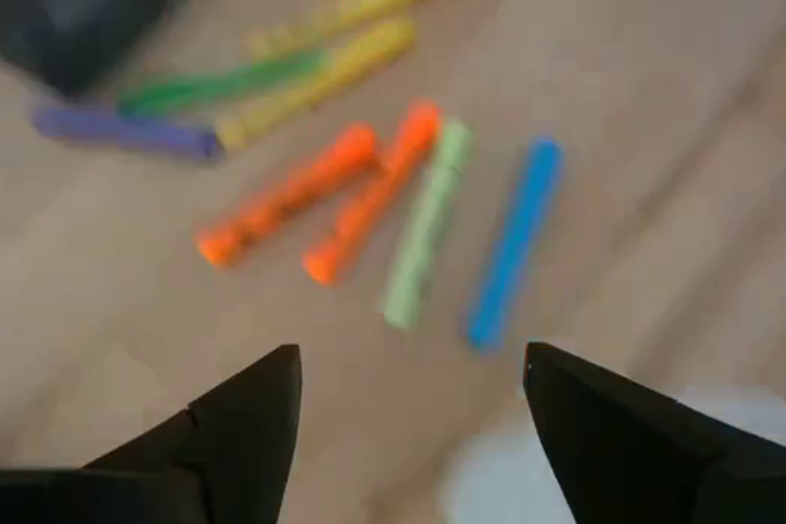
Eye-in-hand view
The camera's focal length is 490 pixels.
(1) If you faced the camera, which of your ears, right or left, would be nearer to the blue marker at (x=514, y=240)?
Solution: left
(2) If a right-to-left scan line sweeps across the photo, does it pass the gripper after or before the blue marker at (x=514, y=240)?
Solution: after
